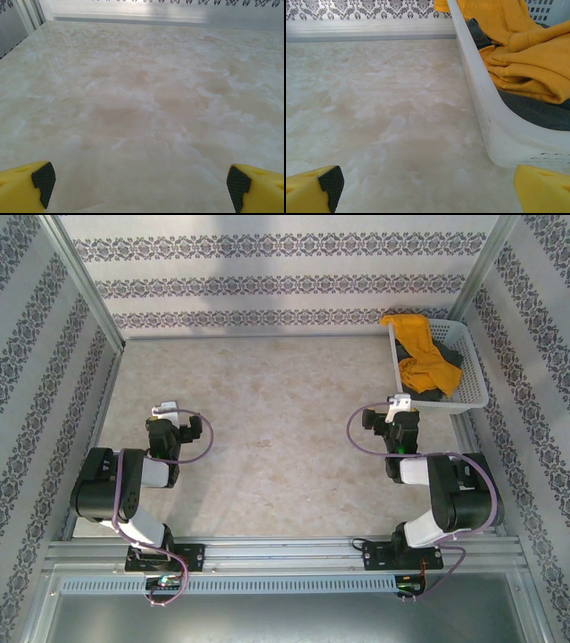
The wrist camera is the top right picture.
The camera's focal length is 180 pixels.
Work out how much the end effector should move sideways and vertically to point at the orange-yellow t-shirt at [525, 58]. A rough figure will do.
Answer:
0.08 metres to the right, then 0.05 metres up
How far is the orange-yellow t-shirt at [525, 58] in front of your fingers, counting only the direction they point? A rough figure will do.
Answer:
0.08 metres
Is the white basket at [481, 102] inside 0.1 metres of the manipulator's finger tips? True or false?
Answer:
true
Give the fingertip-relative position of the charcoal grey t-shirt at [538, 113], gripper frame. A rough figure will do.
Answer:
0.09 metres to the right, then 0.01 metres up, then 0.06 metres forward
